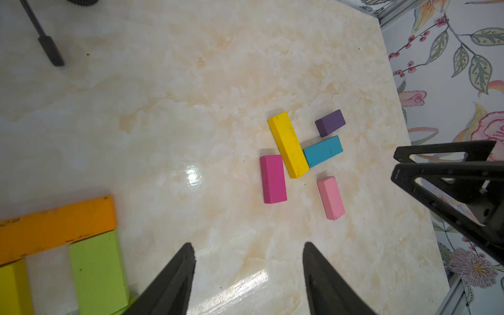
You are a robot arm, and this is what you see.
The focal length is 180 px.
Going straight from the orange block at [60, 233] to the yellow block at [281, 125] covers 248 mm.
The magenta block at [272, 162] is roughly 32 mm across.
Seen from the camera, the magenta block at [272, 162] lies at a depth of 240 mm.
The range from the camera to the orange block at [60, 233] is 137 mm.
